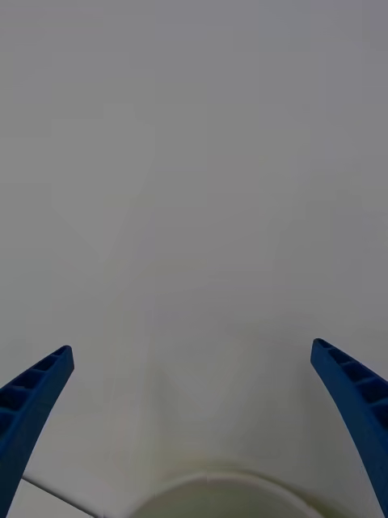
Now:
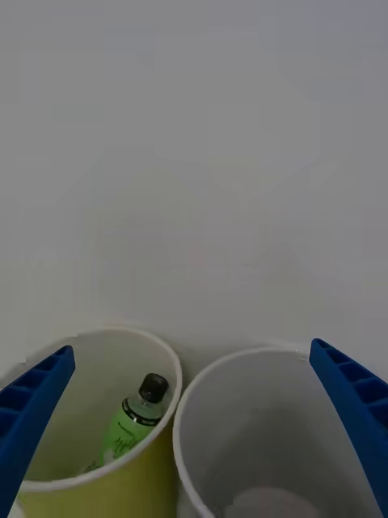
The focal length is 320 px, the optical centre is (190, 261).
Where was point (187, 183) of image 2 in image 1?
out of view
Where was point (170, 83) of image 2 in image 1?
out of view
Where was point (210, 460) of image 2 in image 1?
out of view
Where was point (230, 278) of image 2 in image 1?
out of view
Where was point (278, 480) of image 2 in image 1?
out of view
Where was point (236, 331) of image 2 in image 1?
out of view
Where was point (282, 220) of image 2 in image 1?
out of view
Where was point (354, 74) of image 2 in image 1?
out of view
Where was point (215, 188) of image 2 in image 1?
out of view
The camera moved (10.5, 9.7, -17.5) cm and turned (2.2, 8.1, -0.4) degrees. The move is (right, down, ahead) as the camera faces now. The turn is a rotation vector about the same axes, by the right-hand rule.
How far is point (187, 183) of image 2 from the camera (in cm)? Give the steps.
In image 1: out of view, so can't triangulate
Depth ≈ 32.5 cm
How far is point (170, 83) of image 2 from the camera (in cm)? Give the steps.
In image 1: out of view, so can't triangulate
Depth ≈ 30.1 cm
